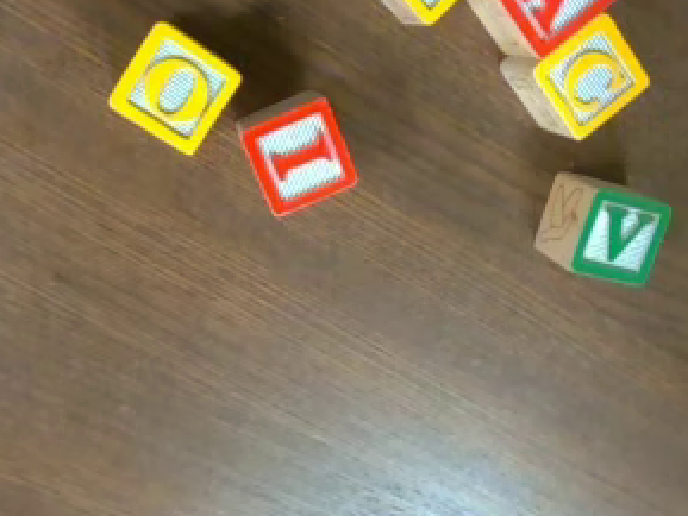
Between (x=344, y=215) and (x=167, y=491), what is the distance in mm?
132

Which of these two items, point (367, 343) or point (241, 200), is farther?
point (367, 343)

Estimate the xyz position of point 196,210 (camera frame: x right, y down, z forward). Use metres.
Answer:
(-0.053, -0.017, 0.275)

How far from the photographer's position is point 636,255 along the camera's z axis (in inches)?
10.82

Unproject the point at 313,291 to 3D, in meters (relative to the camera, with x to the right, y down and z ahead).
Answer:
(-0.012, 0.012, 0.291)

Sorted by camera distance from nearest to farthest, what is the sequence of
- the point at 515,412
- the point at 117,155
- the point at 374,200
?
the point at 117,155
the point at 374,200
the point at 515,412

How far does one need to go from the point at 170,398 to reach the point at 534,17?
187mm

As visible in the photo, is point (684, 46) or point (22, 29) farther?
point (684, 46)

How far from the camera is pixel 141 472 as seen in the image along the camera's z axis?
0.302 m

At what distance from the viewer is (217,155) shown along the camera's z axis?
0.271 meters

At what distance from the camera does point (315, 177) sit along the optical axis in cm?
24.8

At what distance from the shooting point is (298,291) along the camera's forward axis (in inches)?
11.43

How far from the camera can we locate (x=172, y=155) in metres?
0.268

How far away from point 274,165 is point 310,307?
0.228ft

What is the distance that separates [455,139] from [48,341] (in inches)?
6.56

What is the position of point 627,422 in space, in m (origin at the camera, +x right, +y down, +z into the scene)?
(0.118, 0.069, 0.332)

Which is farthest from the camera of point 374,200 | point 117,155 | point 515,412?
point 515,412

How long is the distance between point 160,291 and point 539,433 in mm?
166

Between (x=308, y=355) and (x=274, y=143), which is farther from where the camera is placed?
(x=308, y=355)

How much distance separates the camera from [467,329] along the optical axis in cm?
30.7

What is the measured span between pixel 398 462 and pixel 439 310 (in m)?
0.067

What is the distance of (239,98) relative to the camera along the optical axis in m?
0.266

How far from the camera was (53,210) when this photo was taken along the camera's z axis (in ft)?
0.873
